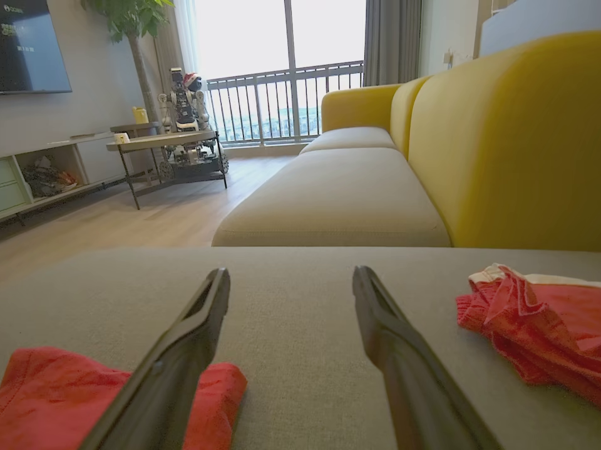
Operator: Is point (417, 70) less than 200 centimetres away from where the picture was taken?
A: Yes B: No
Robot: B
Operator: How far from the camera would you say point (118, 44) is?
A: 394 centimetres B: 200 centimetres C: 281 centimetres
Robot: C
Operator: Compute the norm of the vector from point (417, 70) to point (118, 44).
A: 288 centimetres B: 609 centimetres
Robot: A
